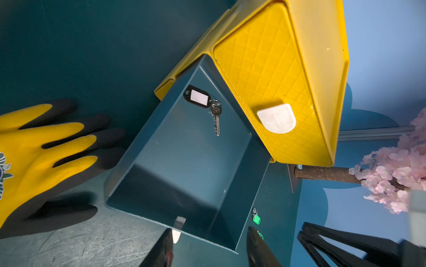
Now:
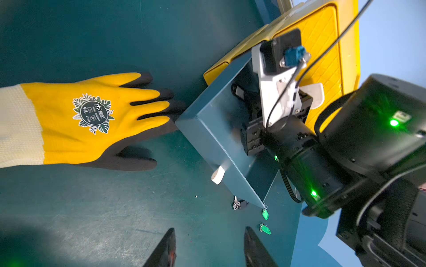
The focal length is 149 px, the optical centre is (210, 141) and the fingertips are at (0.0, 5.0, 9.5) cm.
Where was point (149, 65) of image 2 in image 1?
[71, 86]
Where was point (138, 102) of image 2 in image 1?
[52, 143]
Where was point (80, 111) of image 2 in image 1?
out of view
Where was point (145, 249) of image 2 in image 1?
out of view
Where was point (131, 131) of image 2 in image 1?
[41, 186]
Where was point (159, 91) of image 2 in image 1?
[83, 122]
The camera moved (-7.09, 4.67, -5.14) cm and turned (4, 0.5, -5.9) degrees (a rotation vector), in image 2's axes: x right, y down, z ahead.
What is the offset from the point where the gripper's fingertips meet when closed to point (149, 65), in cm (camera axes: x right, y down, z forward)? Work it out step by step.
Same point in image 1: (71, 86)
Lens distortion: small
Without the rotation = (71, 86) rotated by (-4, -0.5, 5.9) degrees = (78, 83)
Disparity in x = 78 - 149 = -71 px
Pixels from centre = 78 - 210 = -132 px
Depth = (focal length * move right - pixels from centre * move ahead) / disparity = (149 * (-7.09) - (-132) * (-5.14)) / (-71) = (-1056.41 - 678.48) / (-71) = -1734.89 / (-71) = 24.4 cm
Right of the camera: about -10.1 cm
Down from the camera: about -11.7 cm
Offset = (right, down, depth) - fingertips = (-10.1, -11.7, 24.4) - (0.0, 5.0, 9.5) = (-10.1, -16.7, 14.9) cm
If I closed now, would that point be between the fingertips? no
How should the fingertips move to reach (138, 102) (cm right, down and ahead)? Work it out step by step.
Same point in image 1: (52, 143)
Lens distortion: small
Without the rotation = (52, 143) rotated by (-4, -0.5, 5.9) degrees = (49, 137)
Disparity in x = 49 - 138 = -89 px
Pixels from centre = 49 - 210 = -161 px
Depth = (focal length * move right - pixels from centre * move ahead) / disparity = (149 * (-7.09) - (-161) * (-5.14)) / (-89) = (-1056.41 - 827.54) / (-89) = -1883.95 / (-89) = 21.2 cm
Right of the camera: about -10.2 cm
Down from the camera: about -5.2 cm
Offset = (right, down, depth) - fingertips = (-10.2, -5.2, 21.2) - (0.0, 5.0, 9.5) = (-10.2, -10.2, 11.7) cm
If I closed now, would that point be between the fingertips? no
